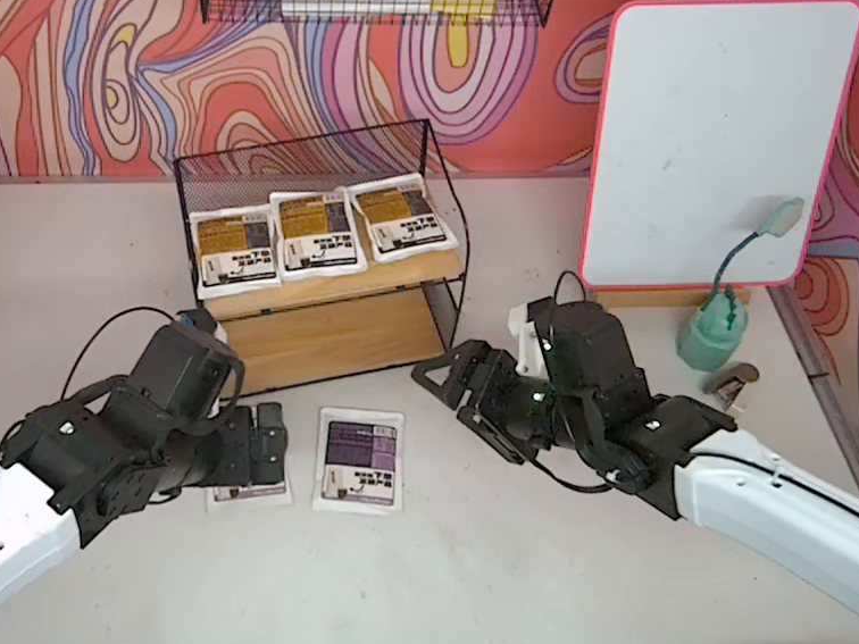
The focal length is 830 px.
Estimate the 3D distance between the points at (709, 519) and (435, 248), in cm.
41.7
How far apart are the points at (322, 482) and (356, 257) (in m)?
0.253
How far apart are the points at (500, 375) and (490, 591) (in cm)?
26.2
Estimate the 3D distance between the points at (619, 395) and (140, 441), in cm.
36.7
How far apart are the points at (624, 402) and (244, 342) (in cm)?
50.5
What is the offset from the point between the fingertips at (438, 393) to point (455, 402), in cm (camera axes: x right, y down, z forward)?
0.2, -0.6, -9.0
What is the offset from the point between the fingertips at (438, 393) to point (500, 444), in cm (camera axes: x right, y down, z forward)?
4.6, 3.5, -7.6
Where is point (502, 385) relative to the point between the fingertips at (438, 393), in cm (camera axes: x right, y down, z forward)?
4.4, -2.2, -9.0
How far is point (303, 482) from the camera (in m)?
0.926
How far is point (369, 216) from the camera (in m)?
0.937
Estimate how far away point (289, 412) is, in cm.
99.6
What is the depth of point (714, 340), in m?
0.985
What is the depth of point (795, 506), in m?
0.522
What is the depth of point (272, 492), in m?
0.914
